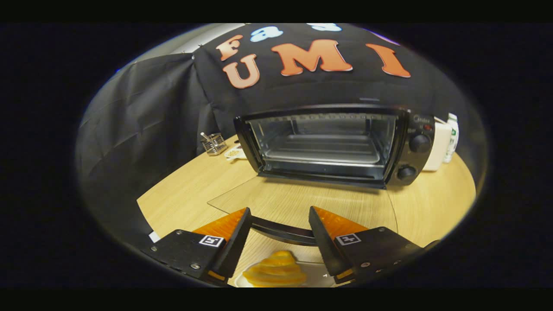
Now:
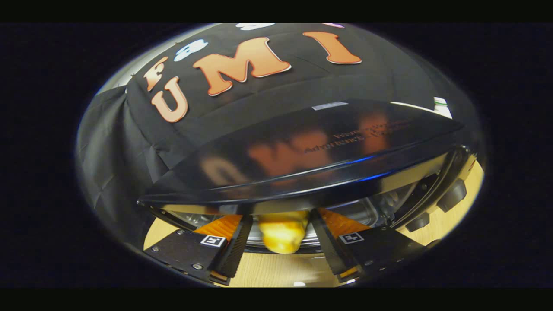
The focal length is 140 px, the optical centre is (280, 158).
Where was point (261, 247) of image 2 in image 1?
[300, 176]
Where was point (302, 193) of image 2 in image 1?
moved
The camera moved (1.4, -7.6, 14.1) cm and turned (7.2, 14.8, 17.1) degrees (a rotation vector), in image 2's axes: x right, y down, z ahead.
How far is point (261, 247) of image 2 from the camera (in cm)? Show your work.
Match in image 1: (300, 176)
Lens distortion: too large to triangulate
Depth ≈ 17.5 cm
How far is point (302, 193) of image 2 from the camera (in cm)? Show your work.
Match in image 1: it moved, so can't triangulate
Depth ≈ 6.6 cm
